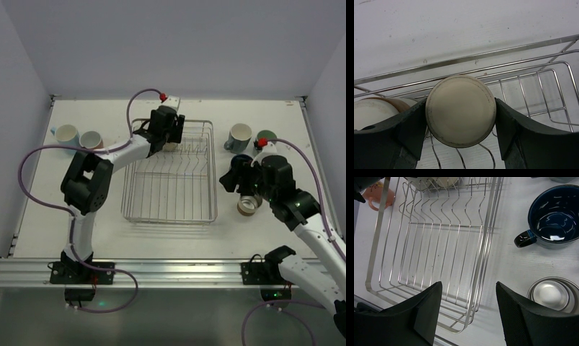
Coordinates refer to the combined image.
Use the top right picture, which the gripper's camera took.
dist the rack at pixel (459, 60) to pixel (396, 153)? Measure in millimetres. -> 89 mm.
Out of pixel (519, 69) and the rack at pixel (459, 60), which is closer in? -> The rack at pixel (459, 60).
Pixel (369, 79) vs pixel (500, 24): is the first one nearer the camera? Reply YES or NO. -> YES.
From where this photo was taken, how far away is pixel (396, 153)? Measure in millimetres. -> 81 mm.
